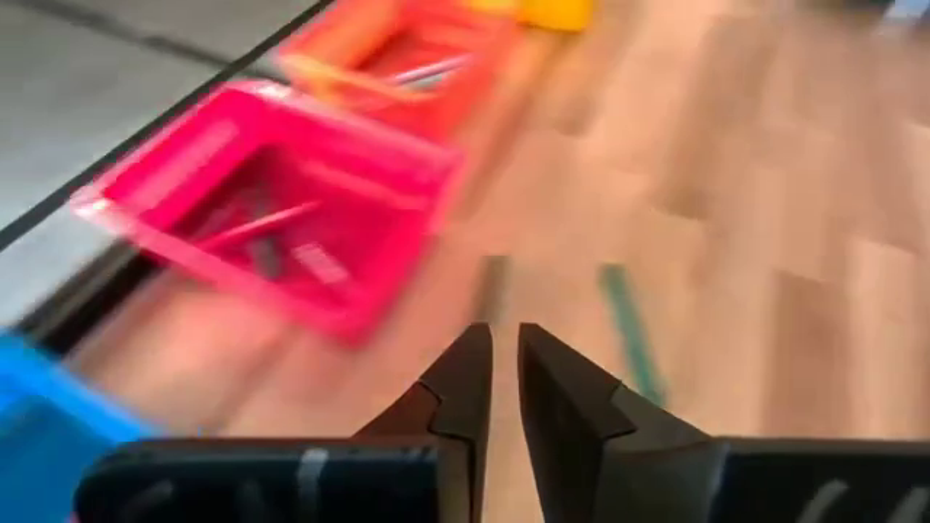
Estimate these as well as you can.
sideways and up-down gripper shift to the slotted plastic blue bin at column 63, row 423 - Left: 8 in, then down: 3 in.
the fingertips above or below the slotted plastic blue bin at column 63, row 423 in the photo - Above.
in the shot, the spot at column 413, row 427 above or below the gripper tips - Below.
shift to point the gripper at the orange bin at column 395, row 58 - Left: 3 in, then up: 3 in.
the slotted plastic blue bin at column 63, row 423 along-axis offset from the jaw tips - 3 in.
